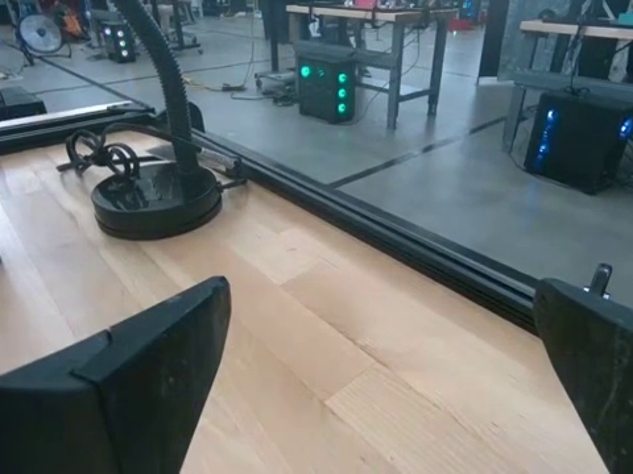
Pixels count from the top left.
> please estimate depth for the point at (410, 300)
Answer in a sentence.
The point at (410, 300) is at a depth of 34.1 centimeters.
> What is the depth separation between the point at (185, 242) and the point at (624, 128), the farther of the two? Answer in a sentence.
Relative to the point at (185, 242), the point at (624, 128) is further back by 165.4 centimeters.
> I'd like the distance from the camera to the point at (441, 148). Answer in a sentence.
The distance from the camera to the point at (441, 148) comes out to 289.6 centimeters.
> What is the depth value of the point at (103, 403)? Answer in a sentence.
Measured from the camera, the point at (103, 403) is 6.7 centimeters away.
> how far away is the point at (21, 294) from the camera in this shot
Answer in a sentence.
The distance from the camera to the point at (21, 294) is 35.6 centimeters.
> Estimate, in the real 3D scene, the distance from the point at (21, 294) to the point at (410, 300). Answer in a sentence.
Going straight from the point at (21, 294) to the point at (410, 300) covers 31.5 centimeters.
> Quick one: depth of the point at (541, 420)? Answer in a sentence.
From the look of it, the point at (541, 420) is 24.3 centimeters from the camera.
